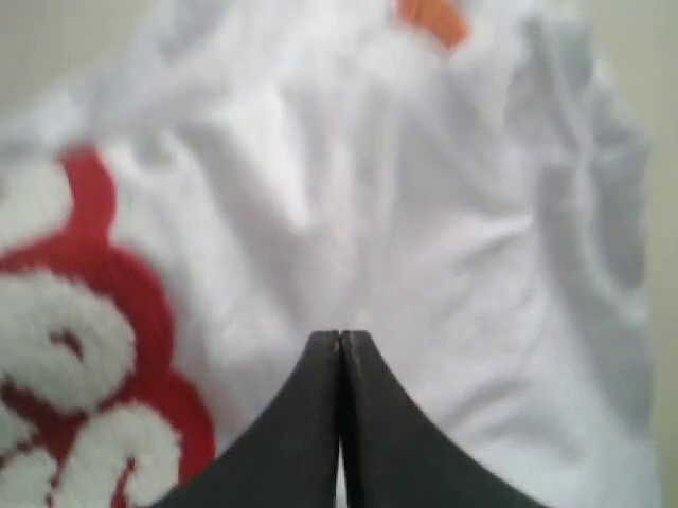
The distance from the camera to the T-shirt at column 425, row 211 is 23.9 cm.
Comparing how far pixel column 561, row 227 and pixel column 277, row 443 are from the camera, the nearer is pixel column 277, row 443.
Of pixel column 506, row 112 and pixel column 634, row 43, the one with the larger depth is pixel column 634, row 43.
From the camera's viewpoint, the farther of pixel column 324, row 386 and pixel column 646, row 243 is pixel column 646, row 243.
